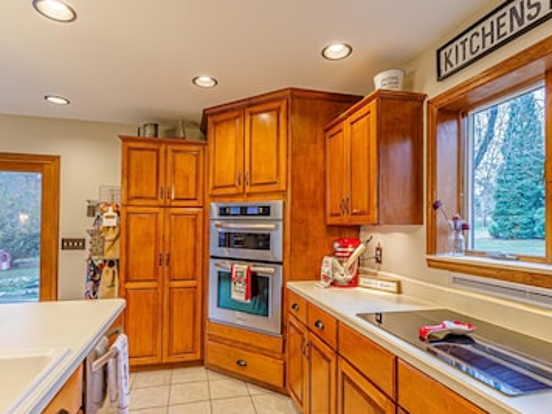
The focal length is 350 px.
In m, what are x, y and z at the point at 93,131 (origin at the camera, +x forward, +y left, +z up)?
(3.56, 1.90, 0.78)

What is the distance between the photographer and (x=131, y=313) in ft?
9.58

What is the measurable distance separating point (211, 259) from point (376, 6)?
7.11ft

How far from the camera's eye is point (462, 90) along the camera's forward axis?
6.00 ft

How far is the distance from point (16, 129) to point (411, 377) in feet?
12.9

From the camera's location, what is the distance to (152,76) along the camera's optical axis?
2.47 metres

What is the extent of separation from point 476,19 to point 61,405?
2.33 m

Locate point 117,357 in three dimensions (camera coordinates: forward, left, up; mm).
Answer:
(1517, 716, -675)

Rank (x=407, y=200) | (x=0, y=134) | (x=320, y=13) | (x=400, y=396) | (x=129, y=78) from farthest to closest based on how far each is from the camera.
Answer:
(x=0, y=134) → (x=129, y=78) → (x=407, y=200) → (x=320, y=13) → (x=400, y=396)

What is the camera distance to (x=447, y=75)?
193cm

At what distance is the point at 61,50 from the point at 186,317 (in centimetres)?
221

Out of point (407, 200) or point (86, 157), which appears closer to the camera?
point (407, 200)

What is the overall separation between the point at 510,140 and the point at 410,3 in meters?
0.82

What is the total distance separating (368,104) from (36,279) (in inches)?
136

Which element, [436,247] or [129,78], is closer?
[436,247]

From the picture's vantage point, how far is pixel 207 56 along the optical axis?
2.16 meters

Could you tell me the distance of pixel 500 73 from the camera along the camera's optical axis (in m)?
1.63

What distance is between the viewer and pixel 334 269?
2.38 meters

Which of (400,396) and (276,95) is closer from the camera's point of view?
(400,396)

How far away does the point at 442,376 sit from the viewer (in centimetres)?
101

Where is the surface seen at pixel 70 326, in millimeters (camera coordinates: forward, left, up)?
(1366, 835, -484)

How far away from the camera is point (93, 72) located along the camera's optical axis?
2.40m

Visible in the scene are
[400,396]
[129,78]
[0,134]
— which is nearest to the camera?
[400,396]
